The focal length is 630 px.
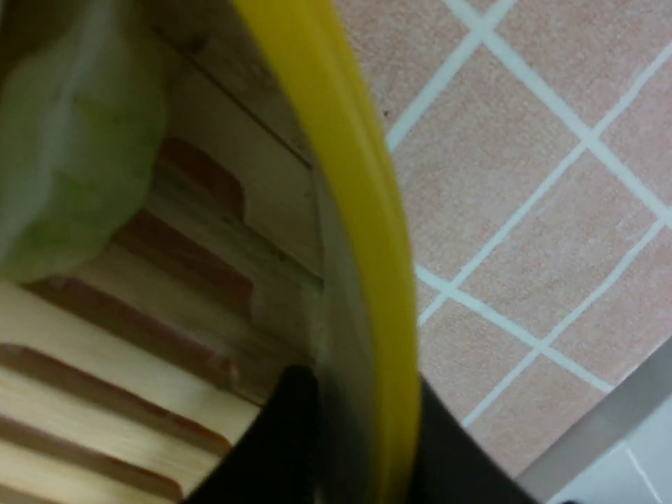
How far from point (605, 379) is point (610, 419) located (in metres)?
0.019

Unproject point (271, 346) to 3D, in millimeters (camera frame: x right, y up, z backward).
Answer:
(-11, -17, -113)

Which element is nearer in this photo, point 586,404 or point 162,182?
point 162,182

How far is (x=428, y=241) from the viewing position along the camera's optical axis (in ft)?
0.469

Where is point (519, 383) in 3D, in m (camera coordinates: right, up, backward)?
(0.052, -0.037, -0.178)

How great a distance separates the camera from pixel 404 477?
0.089m

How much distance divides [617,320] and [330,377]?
105 mm

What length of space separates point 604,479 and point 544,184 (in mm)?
116

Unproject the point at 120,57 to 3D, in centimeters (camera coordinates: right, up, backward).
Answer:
(-2.2, 2.0, -6.6)

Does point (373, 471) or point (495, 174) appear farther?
point (495, 174)

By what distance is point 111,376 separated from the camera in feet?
0.346

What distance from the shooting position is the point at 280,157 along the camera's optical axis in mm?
95

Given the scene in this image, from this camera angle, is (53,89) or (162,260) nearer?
(53,89)

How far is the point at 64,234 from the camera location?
6.9cm

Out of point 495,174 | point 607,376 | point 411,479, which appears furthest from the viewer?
point 607,376

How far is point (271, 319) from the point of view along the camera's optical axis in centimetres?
11.0

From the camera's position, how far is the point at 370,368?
0.080m

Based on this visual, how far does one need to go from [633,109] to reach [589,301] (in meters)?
0.053

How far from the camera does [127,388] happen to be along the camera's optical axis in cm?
10.8

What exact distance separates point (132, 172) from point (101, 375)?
0.153 feet

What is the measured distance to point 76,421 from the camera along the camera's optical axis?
0.108 meters

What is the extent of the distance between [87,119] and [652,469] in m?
0.224

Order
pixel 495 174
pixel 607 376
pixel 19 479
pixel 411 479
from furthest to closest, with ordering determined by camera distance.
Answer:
pixel 607 376 > pixel 495 174 > pixel 19 479 > pixel 411 479
